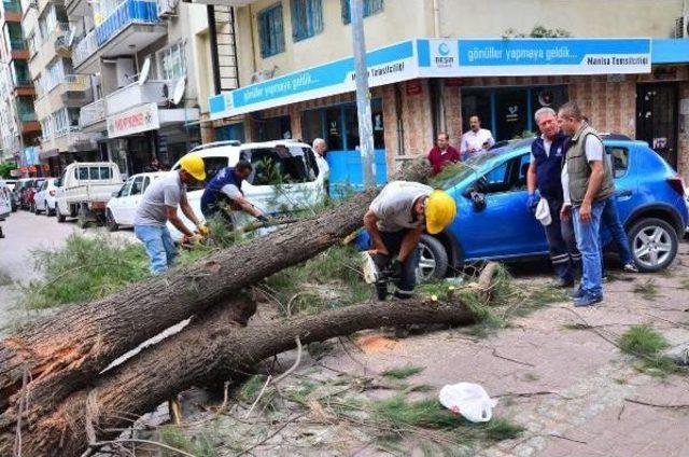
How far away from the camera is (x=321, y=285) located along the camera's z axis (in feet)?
19.9

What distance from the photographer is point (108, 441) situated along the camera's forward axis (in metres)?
3.22

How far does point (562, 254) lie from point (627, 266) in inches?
37.5

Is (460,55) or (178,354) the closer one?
(178,354)

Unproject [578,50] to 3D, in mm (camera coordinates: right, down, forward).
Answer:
(4719, -3591, 12719)

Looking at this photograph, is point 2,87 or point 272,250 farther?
point 2,87

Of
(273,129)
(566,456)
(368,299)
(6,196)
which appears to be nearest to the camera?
(566,456)

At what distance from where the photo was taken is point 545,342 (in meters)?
4.92

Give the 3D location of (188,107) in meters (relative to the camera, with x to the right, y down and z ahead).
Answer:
(-5.59, -4.35, 22.67)

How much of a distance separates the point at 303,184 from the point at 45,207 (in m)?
19.4

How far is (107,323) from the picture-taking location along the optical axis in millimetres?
3732

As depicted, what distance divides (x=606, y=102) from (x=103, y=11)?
942 inches

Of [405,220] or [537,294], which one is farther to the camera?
[537,294]

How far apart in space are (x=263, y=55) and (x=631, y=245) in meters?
14.5

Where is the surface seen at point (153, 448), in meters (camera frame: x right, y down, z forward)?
(-1.04, 1.20, 3.44)

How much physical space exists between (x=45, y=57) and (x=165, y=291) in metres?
44.5

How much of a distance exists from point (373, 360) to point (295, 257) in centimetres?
103

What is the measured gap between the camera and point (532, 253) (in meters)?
6.83

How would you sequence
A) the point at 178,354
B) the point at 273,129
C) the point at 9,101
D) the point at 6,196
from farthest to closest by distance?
the point at 9,101 > the point at 273,129 > the point at 6,196 > the point at 178,354

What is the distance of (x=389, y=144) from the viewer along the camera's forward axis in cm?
1392

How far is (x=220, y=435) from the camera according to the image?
3555 mm

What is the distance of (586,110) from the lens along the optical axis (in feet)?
46.0

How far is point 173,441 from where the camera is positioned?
330cm
